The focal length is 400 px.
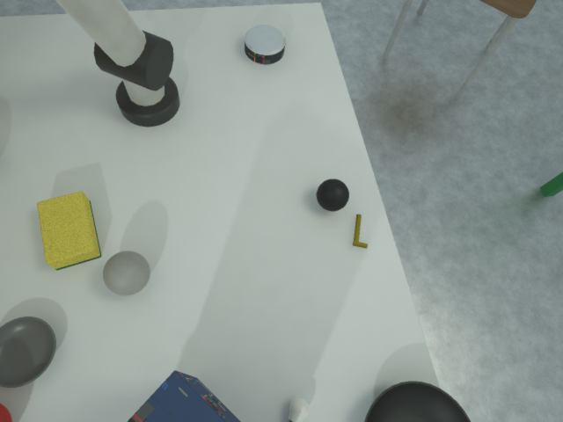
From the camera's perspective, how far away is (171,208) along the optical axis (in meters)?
0.69

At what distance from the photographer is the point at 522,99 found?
1.85 meters

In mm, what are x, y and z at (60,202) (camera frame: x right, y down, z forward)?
(-350, -13, 631)

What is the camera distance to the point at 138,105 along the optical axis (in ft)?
2.38

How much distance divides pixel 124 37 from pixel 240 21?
389mm

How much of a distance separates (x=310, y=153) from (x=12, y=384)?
23.01 inches

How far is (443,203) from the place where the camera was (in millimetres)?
1579

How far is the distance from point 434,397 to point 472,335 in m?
0.92

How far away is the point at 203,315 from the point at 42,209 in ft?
0.99

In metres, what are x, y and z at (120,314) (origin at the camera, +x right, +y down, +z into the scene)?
(-0.245, 0.157, 0.606)

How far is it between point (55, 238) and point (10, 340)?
0.15m

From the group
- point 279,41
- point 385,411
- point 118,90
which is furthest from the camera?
point 279,41

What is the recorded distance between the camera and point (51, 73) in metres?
0.78

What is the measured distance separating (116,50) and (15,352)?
0.46 meters

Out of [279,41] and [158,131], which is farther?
[279,41]

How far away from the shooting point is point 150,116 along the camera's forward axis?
721 mm

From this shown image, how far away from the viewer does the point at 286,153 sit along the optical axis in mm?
753

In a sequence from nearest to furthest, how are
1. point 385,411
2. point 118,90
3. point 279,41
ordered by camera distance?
point 385,411, point 118,90, point 279,41

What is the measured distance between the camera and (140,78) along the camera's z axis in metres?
0.64

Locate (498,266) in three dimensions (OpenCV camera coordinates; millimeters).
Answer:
(808, 208, 1488)

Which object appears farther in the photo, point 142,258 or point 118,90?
point 118,90

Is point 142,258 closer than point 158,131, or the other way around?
point 142,258

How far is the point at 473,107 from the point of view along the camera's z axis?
5.907ft
